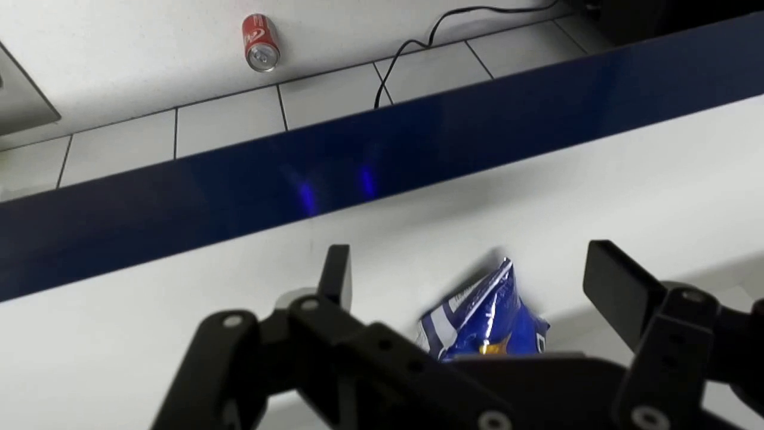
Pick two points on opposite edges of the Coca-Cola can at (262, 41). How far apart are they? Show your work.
Actual size ≈ 5.6 cm
Opposite edges: (244, 44), (277, 40)
Size in pixels = sqrt((277 - 244)^2 + (44 - 40)^2) = 33 px
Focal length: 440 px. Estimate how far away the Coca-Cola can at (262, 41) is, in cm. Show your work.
Depth = focal length * actual size / size in pixels = 440 * 5.6 / 33 = 74.7 cm
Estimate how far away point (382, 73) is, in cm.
84.0
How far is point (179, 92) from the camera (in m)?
0.844
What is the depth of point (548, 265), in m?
0.365
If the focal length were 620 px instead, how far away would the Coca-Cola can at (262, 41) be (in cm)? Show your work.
Depth = focal length * actual size / size in pixels = 620 * 5.6 / 33 = 105.2 cm
